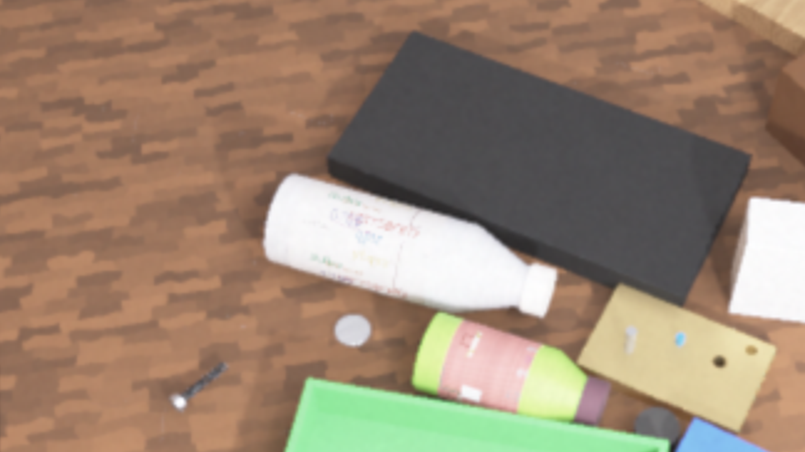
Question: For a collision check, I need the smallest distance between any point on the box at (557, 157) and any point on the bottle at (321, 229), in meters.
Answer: About 0.016 m

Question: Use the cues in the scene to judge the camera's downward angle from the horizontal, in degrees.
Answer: About 54 degrees

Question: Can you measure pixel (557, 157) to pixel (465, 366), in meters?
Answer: About 0.181 m

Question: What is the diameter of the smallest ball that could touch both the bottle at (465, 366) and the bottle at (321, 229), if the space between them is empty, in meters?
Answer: About 0.008 m

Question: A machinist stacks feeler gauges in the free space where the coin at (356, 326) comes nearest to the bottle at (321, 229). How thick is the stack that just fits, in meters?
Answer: About 0.018 m

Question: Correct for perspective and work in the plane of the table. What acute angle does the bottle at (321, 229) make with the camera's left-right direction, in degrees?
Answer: About 21 degrees

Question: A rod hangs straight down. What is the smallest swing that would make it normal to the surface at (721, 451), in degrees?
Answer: About 0 degrees

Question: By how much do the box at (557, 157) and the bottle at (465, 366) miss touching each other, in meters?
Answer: About 0.072 m

